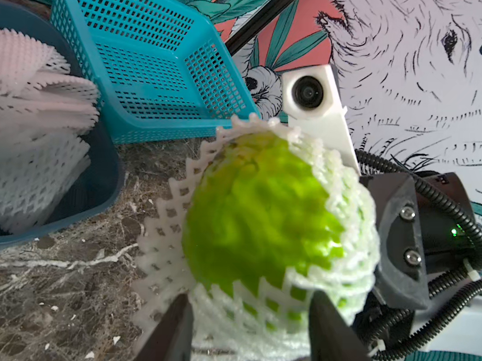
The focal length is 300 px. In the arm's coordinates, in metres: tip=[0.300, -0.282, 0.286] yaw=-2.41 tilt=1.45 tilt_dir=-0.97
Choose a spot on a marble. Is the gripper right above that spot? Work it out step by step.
Marble: pixel (8, 332)
Spot straight below the gripper: (230, 316)
Error right in the picture: about -0.007 m
Error up in the picture: about 0.065 m (measured parallel to the ground, though from here the point appears below the landing spot)
Picture right, in the arm's axes = (cos(yaw), sin(yaw)) = (cos(-2.41), sin(-2.41)) = (-0.744, -0.668)
Picture up, in the arm's axes = (-sin(yaw), cos(yaw)) = (0.668, -0.744)
Move = error right * picture right + error up * picture up = -0.007 * (-0.744, -0.668) + 0.065 * (0.668, -0.744) = (0.049, -0.044) m
New position = tip + move = (0.300, -0.282) + (0.049, -0.044) = (0.349, -0.326) m
Distance to move = sqrt(0.049^2 + (-0.044)^2) = 0.066 m
Lined up (within 0.02 m)? 0.066 >= 0.02, so no
